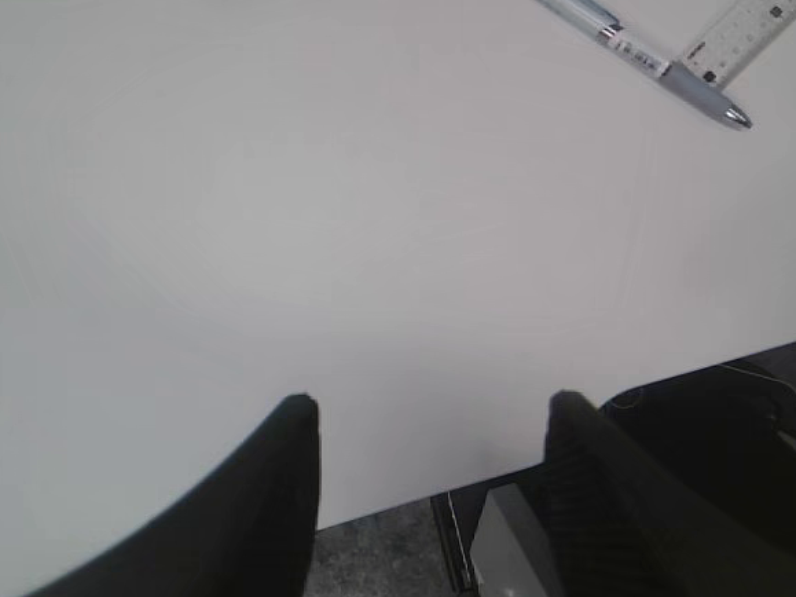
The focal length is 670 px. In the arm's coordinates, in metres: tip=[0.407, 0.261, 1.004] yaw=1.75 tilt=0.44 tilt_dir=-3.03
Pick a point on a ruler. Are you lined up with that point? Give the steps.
Ruler: pixel (744, 30)
Going straight down, the gripper lands at: (412, 354)
Gap right in the image ≈ 0.180 m
Gap up in the image ≈ 0.178 m
Image right, in the arm's axes = (cos(yaw), sin(yaw)) = (cos(1.75), sin(1.75)) = (-0.178, 0.984)
Image up, in the arm's axes = (-sin(yaw), cos(yaw)) = (-0.984, -0.178)
Move = gap right * image right + gap up * image up = 0.180 * (-0.178, 0.984) + 0.178 * (-0.984, -0.178) = (-0.207, 0.145) m
Goal = tip + move = (0.407, 0.261) + (-0.207, 0.145) = (0.200, 0.406) m
Length of the move = sqrt((-0.207)^2 + 0.145^2) = 0.253 m
Lined up (within 0.02 m)? 0.253 >= 0.02, so no
